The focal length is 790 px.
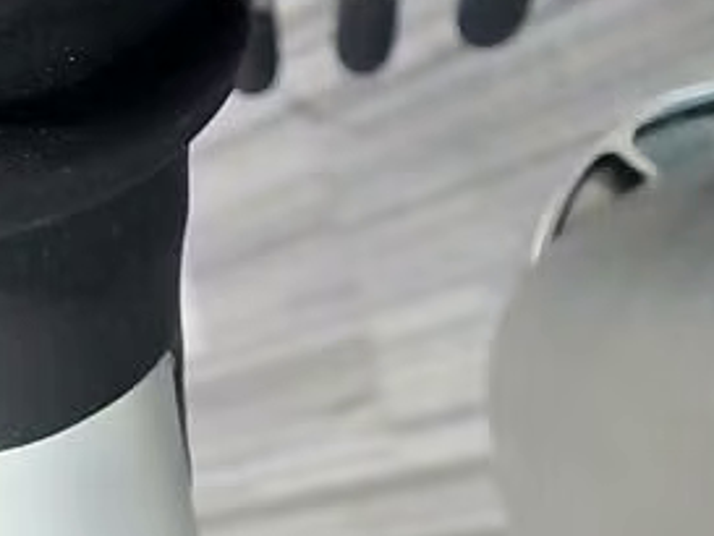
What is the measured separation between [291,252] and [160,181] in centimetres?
57.1

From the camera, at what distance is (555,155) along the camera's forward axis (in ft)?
1.78

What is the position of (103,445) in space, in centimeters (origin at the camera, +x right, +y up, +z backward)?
(-2.5, -1.7, -7.8)

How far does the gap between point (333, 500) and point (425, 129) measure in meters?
0.29

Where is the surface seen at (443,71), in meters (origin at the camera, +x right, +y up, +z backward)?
(0.064, 0.147, -0.575)

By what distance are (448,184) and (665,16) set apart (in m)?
0.18

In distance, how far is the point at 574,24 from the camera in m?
0.53

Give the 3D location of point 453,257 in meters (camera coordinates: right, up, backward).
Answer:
(0.069, 0.010, -0.579)

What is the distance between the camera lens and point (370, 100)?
604 millimetres

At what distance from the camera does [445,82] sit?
574 millimetres

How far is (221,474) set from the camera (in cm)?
67.7

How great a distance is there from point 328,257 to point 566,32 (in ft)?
0.80

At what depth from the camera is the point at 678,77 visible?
0.51 m

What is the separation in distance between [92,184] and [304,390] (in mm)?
590

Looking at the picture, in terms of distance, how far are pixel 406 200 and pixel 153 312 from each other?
1.716ft

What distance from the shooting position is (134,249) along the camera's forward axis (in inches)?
2.75

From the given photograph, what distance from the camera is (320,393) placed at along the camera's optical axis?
0.63 meters

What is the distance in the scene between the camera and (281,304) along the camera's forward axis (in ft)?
2.12
